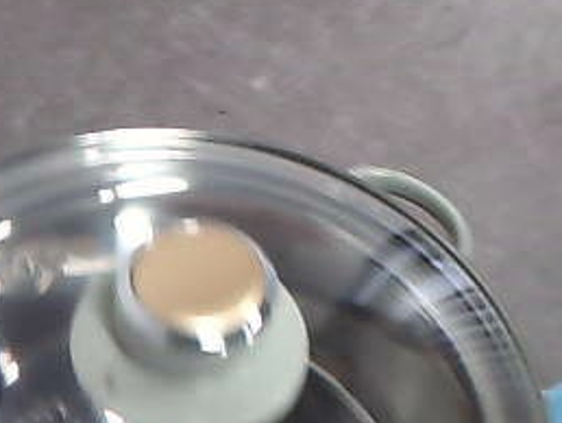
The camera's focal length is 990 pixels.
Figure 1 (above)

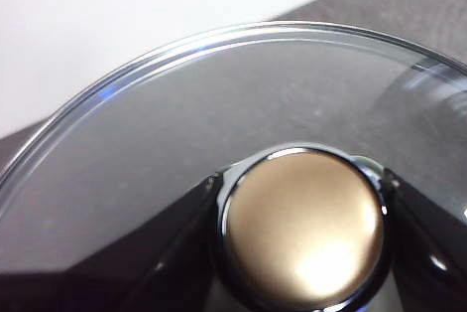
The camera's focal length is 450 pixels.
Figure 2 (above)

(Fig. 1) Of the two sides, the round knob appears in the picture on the left.
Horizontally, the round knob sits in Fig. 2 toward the right.
